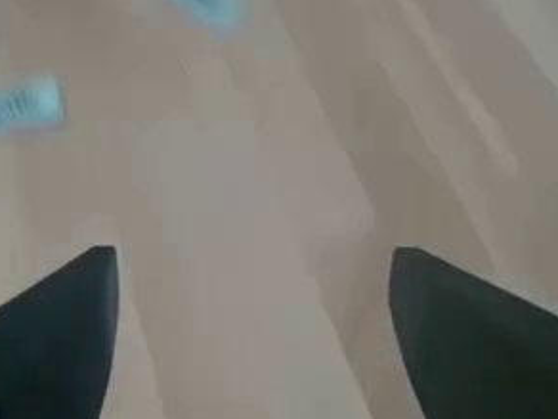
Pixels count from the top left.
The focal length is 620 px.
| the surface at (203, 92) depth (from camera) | 15.2 inches |
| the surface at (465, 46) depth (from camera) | 16.7 inches |
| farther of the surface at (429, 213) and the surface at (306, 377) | the surface at (429, 213) |
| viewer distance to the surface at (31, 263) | 12.6 inches |
